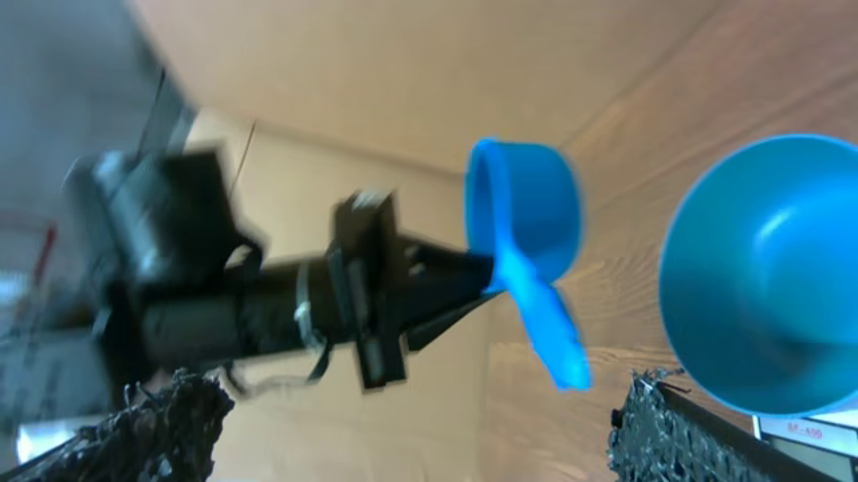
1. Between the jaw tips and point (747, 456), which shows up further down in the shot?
Point (747, 456) is further down in the shot.
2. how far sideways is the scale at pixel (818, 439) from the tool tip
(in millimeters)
About 256 mm to the right.
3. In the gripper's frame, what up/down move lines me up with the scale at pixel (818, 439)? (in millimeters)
The gripper's vertical error to the scale at pixel (818, 439), expressed in its own frame, is 166 mm down.
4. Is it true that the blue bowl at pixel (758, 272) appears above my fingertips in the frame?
Yes.
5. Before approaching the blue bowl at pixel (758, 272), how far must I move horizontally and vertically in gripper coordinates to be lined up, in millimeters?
Move 251 mm to the right and 87 mm down.
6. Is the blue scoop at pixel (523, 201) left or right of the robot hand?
Right, as far as I can tell.
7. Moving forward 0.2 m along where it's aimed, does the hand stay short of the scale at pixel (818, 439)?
no
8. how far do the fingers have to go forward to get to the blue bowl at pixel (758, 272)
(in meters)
Approximately 0.216 m.
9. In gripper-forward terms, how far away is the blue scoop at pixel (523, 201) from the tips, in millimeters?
The blue scoop at pixel (523, 201): 124 mm.
